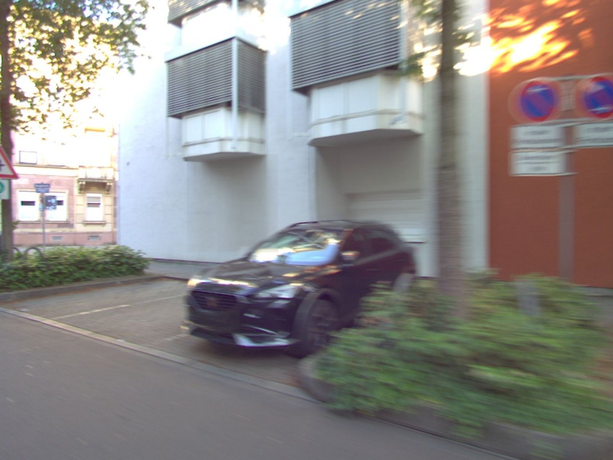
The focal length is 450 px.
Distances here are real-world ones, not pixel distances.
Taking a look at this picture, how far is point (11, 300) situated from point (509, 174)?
10.4 metres

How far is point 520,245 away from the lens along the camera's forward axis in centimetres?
936

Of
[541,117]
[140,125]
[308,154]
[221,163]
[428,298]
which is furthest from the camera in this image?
[140,125]

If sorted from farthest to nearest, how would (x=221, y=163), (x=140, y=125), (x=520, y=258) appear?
(x=140, y=125) → (x=221, y=163) → (x=520, y=258)

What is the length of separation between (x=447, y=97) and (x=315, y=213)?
7.79m

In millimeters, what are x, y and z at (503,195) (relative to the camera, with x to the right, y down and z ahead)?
(4023, -701, 9527)

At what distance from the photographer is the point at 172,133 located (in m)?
15.2

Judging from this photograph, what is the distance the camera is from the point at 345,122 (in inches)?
393

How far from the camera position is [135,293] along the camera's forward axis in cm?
981

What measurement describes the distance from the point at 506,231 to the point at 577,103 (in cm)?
397

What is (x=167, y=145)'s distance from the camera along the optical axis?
50.4 feet

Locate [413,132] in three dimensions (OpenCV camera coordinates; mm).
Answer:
(2342, -2097, 10105)

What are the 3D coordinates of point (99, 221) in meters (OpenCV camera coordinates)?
(-14.26, -0.57, 30.28)

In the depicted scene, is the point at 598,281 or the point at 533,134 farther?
the point at 598,281

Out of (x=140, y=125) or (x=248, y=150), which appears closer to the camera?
(x=248, y=150)

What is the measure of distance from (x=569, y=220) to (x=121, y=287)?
379 inches

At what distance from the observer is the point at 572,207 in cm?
886

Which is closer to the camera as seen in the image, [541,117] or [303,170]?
[541,117]

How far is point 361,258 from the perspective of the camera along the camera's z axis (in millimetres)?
5866

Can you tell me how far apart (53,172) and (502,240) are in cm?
2851

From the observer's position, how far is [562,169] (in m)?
6.13

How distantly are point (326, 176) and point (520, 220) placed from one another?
182 inches

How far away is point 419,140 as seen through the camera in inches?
404
